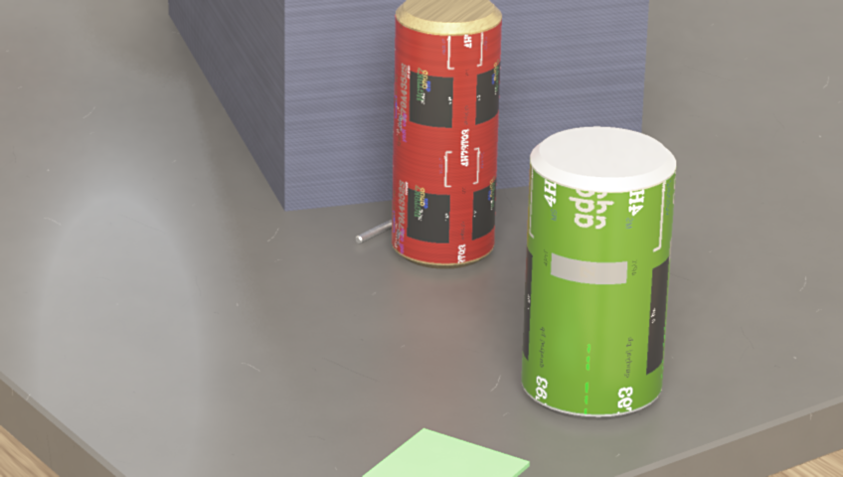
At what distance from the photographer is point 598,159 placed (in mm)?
1283

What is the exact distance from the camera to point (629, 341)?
1.298 m

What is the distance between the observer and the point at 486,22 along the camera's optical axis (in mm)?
1407

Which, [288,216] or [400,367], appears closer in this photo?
[400,367]

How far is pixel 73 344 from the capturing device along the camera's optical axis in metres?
1.375

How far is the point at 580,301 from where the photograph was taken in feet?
4.225

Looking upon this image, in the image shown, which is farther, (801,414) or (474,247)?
(474,247)

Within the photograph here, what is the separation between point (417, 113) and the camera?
142.1 cm

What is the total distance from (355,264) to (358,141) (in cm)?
8.3

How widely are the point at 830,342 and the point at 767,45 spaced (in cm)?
39.4

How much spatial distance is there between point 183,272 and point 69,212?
96 millimetres

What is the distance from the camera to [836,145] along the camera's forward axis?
1.611 metres

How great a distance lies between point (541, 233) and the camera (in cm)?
128.8

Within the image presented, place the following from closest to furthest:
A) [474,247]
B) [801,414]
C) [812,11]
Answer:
[801,414] → [474,247] → [812,11]

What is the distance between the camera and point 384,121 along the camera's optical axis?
1511 mm

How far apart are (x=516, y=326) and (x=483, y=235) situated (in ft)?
0.236

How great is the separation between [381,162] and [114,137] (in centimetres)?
17.1

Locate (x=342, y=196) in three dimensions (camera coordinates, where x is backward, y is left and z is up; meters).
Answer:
(-1.523, 0.042, 0.022)

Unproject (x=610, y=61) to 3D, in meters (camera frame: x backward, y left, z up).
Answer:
(-1.534, -0.102, 0.095)

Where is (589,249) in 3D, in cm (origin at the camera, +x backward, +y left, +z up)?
(-127.6, -7.5, -0.5)

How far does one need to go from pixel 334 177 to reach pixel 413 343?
16.3 centimetres

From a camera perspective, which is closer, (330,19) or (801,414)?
(801,414)

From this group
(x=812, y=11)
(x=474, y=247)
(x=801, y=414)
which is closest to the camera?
(x=801, y=414)
